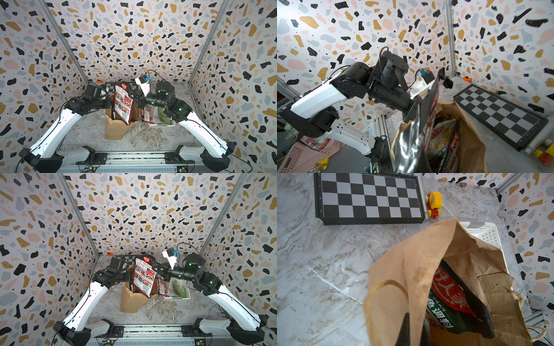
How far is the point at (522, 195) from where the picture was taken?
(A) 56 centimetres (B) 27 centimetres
A
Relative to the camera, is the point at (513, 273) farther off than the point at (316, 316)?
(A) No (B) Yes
B
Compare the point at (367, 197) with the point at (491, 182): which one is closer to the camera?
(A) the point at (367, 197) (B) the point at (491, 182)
A
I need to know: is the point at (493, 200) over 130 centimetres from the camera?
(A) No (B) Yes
A
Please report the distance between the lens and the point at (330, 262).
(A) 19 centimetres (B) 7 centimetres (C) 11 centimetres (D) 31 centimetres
D
